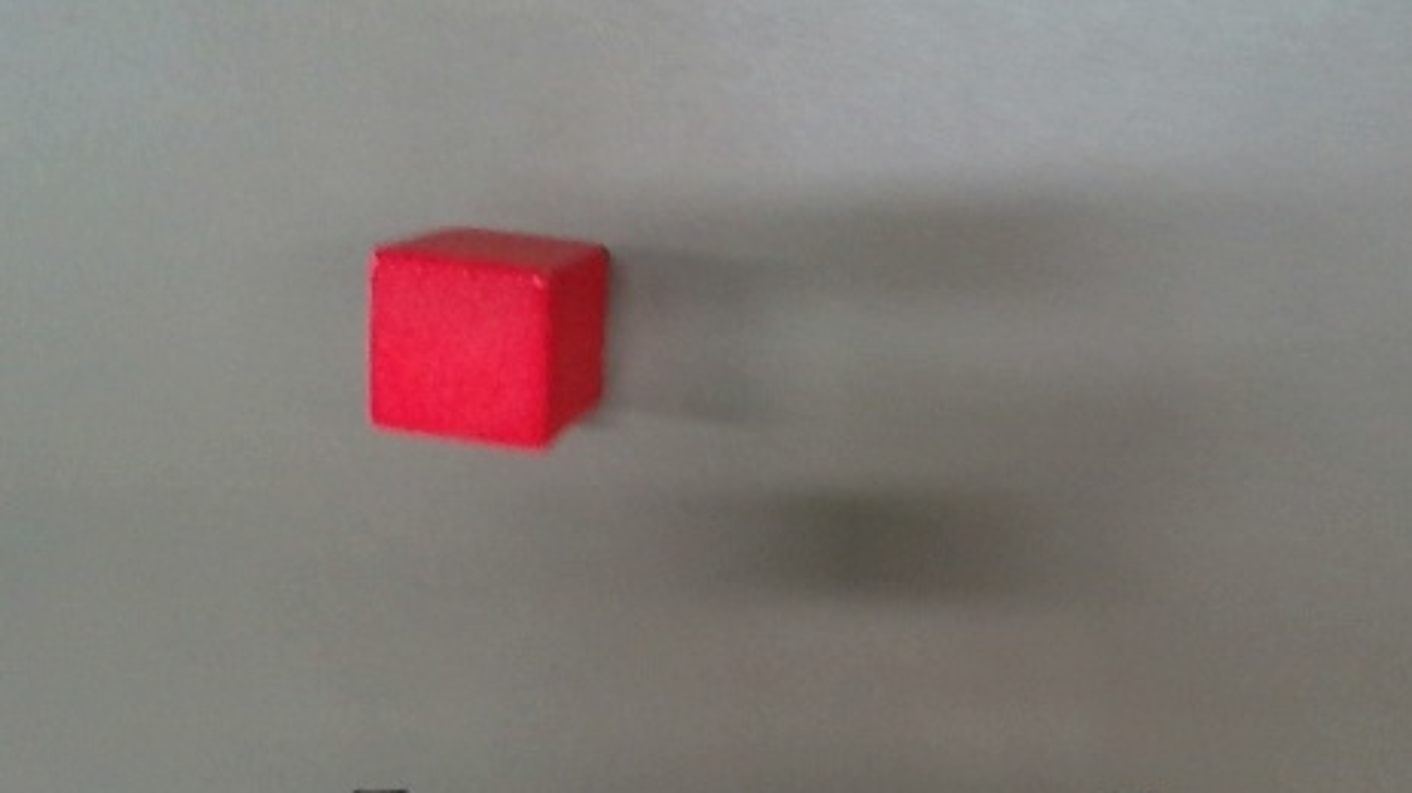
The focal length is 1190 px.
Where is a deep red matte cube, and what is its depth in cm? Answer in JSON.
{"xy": [486, 318], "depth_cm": 30.9}
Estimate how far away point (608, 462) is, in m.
0.366
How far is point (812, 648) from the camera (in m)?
0.374
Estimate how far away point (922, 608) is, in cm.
36.6
